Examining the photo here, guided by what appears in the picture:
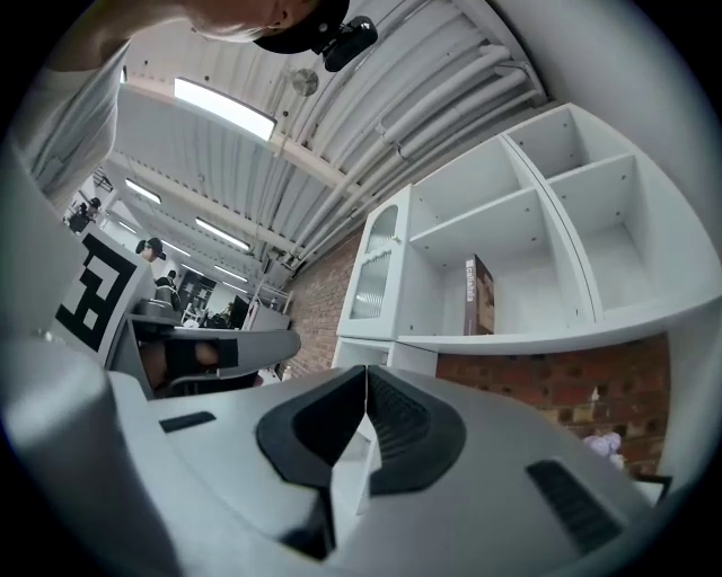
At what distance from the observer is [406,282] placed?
19.35 inches

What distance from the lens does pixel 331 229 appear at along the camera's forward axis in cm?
202.6

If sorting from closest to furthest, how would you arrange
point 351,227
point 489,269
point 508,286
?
point 508,286 → point 489,269 → point 351,227

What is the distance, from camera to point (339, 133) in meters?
1.270

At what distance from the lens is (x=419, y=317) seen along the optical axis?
49.7 cm

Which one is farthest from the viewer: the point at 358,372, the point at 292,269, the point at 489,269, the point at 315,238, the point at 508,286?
the point at 292,269

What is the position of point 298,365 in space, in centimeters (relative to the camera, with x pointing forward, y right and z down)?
(163.9, -68.3, 84.9)

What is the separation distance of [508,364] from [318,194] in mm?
2356

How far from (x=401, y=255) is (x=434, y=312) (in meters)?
0.231

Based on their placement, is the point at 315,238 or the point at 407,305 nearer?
the point at 407,305

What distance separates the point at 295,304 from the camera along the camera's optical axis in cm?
270.9

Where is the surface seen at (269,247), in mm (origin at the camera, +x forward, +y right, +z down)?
(3336, -2013, -818)

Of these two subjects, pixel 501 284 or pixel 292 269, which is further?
pixel 292 269

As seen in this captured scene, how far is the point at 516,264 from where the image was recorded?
0.436 metres

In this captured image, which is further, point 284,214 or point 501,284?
point 284,214

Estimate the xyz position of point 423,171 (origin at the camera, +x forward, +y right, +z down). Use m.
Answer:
(1.149, 0.473, -0.891)

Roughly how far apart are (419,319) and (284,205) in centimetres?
256.3

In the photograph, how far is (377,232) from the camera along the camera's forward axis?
73.0cm

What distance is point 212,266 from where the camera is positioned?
390.0 cm

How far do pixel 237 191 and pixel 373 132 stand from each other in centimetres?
222.9

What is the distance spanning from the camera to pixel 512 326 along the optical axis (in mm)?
391

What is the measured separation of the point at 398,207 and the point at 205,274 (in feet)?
18.961

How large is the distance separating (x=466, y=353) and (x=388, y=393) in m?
0.508
